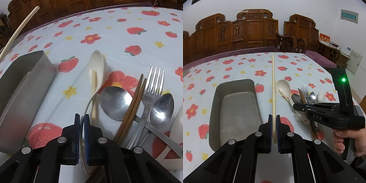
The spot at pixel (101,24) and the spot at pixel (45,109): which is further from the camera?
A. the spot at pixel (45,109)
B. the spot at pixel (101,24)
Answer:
B
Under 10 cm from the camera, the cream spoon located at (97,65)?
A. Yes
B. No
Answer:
B
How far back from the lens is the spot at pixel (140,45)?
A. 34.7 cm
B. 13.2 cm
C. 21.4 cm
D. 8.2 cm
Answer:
C
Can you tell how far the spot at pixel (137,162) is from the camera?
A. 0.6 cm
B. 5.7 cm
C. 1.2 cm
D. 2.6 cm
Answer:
B
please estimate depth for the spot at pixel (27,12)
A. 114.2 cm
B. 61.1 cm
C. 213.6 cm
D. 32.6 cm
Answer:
A
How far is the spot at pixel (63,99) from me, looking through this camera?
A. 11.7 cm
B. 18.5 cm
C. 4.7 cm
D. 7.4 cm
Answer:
B
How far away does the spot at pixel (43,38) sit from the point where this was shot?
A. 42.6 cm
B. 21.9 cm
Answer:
A
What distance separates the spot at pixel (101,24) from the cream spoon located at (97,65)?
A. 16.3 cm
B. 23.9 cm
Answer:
B
